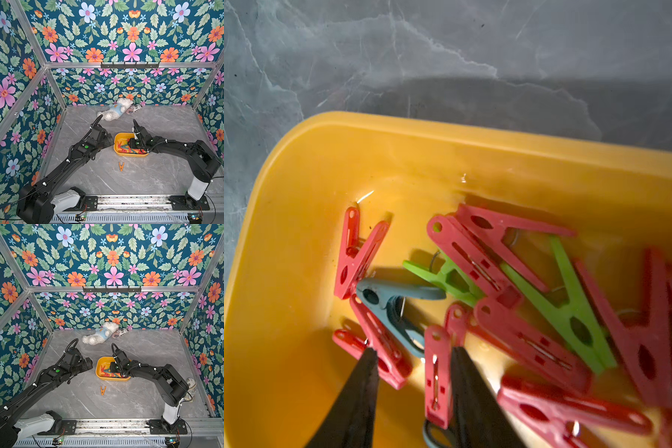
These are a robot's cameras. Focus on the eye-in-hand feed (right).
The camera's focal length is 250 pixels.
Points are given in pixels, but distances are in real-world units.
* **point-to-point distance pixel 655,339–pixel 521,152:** 3.5 inches
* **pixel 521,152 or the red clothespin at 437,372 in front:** pixel 521,152
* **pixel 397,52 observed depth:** 6.7 inches
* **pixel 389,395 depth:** 5.8 inches
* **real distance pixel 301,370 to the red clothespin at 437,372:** 3.4 inches
